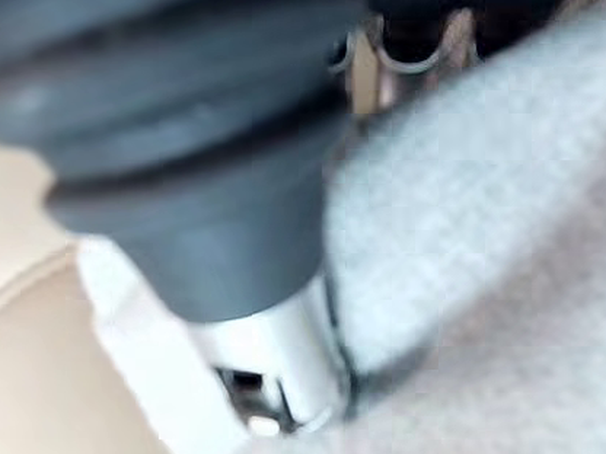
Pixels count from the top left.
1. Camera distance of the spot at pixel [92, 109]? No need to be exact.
50 millimeters
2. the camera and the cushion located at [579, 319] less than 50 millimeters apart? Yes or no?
no
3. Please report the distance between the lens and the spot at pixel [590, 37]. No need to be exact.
76 millimeters
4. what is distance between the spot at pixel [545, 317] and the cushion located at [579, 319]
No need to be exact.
5 millimeters
